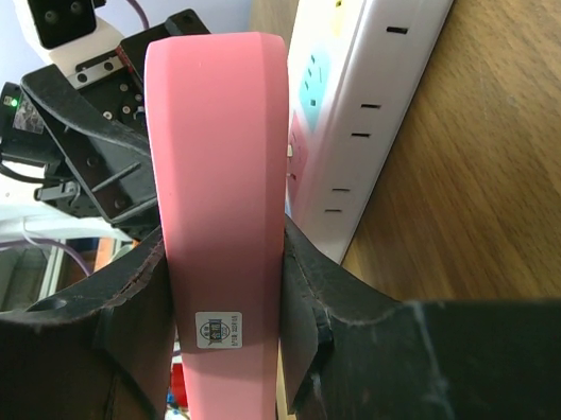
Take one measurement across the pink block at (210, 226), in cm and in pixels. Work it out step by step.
True span ≈ 2.8 cm
Edges: (163, 226), (283, 226)
Apparent span = 283 - 163 = 120 px
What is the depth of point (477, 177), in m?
0.116
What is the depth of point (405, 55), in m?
0.140
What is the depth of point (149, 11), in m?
0.629
